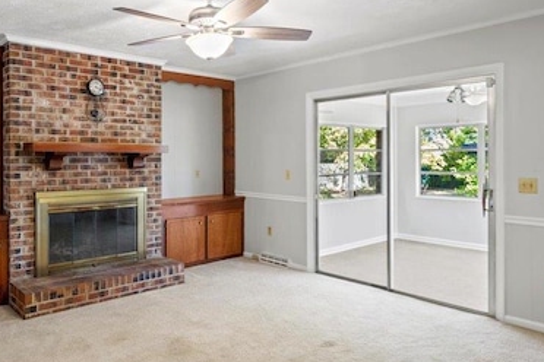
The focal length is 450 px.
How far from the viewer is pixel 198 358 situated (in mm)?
2995

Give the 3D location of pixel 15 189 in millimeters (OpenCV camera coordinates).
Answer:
(-2333, 78, 3844)

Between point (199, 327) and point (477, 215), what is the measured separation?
14.8 ft

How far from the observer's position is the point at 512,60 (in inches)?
149

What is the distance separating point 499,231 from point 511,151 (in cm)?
65

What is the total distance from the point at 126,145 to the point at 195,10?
2054mm

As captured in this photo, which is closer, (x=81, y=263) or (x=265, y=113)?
(x=81, y=263)

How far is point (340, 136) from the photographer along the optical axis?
602 cm

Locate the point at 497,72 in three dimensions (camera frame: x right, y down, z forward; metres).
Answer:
(1.79, -0.89, 3.87)

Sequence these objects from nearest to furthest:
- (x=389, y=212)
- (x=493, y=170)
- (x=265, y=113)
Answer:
(x=493, y=170), (x=389, y=212), (x=265, y=113)

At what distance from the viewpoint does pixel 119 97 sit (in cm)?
458

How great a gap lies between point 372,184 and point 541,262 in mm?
2991

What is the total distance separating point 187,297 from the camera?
4.23 metres

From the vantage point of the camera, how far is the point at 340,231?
6.27 metres

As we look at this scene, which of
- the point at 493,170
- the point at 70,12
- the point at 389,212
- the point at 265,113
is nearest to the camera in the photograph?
the point at 70,12

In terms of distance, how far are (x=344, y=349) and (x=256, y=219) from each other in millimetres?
2806

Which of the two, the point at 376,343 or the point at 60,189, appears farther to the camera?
the point at 60,189

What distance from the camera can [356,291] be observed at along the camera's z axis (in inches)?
183

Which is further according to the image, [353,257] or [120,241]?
[353,257]

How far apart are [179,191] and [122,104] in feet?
5.14

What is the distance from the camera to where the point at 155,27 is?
3.57 metres

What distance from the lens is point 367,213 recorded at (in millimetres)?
6703

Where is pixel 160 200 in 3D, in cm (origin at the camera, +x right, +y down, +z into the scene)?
(-127, 22, 499)
